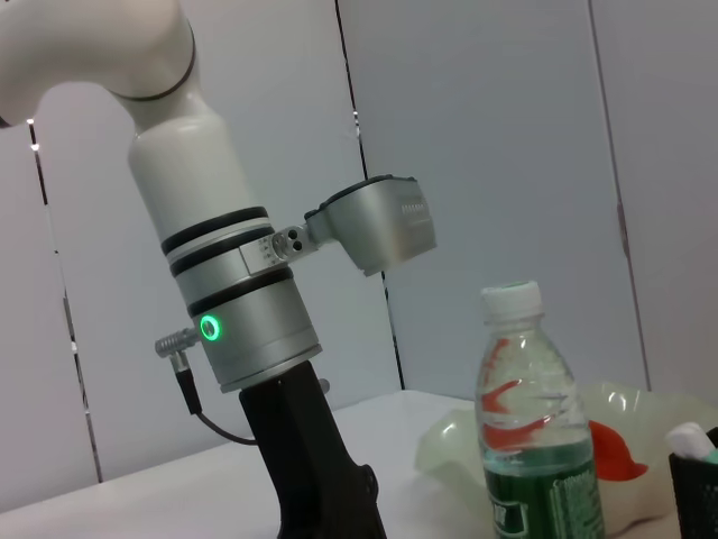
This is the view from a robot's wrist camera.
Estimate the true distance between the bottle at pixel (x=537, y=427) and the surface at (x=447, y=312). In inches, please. Roughly 19.2 in in a straight line.
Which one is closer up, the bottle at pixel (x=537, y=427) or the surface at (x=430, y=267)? I'd say the bottle at pixel (x=537, y=427).
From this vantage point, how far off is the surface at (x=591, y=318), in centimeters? That's 64.8 cm.
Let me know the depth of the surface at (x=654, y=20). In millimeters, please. 545 mm or so.
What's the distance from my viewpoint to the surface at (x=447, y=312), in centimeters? The surface at (x=447, y=312) sits about 83.6 cm away.
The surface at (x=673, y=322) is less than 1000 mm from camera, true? Yes
